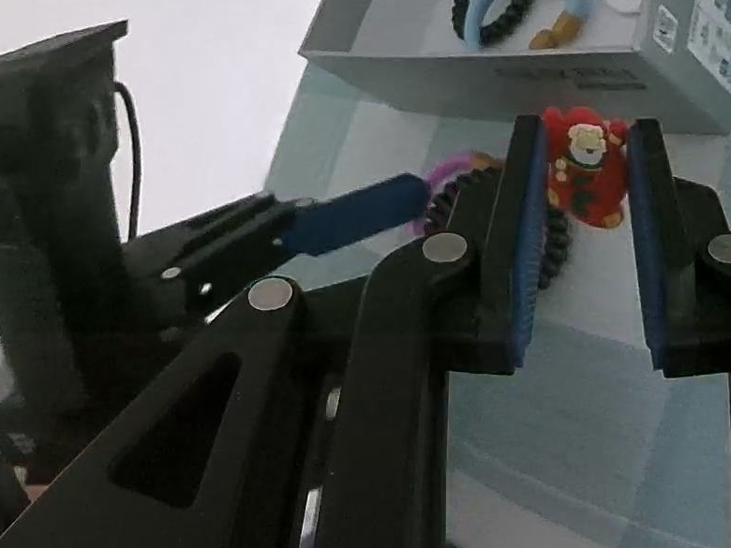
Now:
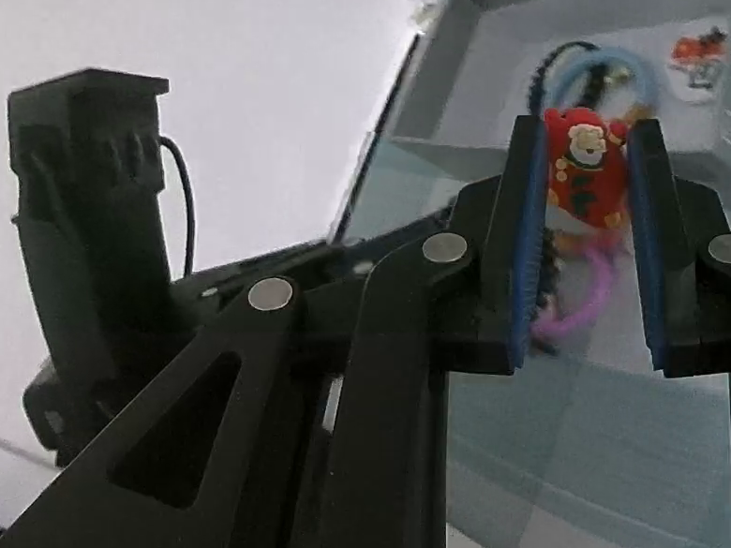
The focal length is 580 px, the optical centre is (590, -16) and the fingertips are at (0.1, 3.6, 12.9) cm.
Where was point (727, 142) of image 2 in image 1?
[659, 44]
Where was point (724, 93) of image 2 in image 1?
out of view
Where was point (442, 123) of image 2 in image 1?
[360, 35]
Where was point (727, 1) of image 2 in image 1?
out of view
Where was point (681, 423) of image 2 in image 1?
[617, 386]
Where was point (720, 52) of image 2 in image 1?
out of view
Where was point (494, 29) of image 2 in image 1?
out of view
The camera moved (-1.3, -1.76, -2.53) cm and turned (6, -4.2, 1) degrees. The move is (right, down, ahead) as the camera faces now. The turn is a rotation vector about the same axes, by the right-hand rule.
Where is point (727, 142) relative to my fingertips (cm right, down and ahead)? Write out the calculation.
Match in image 1: (659, 44)
Lens distortion: too large to triangulate
Depth by eye: about 16.4 cm
Right of the camera: about 4.1 cm
Down from the camera: about 4.7 cm
Offset = (right, down, depth) - fingertips = (4.1, 4.7, 16.4) - (0.1, 3.6, 12.9) = (4.0, 1.1, 3.5) cm
Would the fingertips close on that exact spot? no
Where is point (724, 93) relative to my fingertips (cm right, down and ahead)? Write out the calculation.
Match in image 1: out of view, so can't triangulate
Depth by eye: about 16.8 cm
Right of the camera: about 4.0 cm
Down from the camera: about 3.3 cm
Offset = (right, down, depth) - fingertips = (4.0, 3.3, 16.8) - (0.1, 3.6, 12.9) = (3.9, -0.3, 3.9) cm
Would the fingertips close on that exact spot? no
